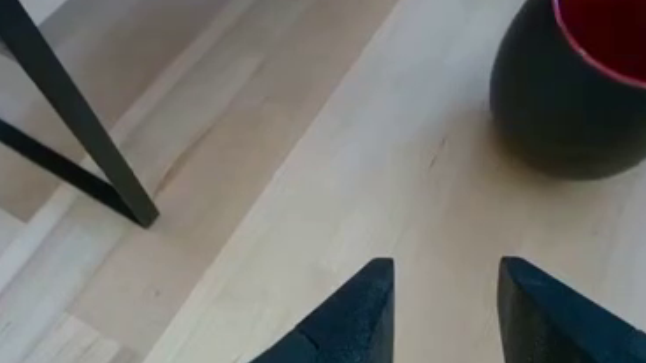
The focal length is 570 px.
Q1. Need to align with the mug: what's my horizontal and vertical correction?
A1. Right 11.3 centimetres / up 1.8 centimetres.

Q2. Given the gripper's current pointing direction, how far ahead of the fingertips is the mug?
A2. 21.8 centimetres.

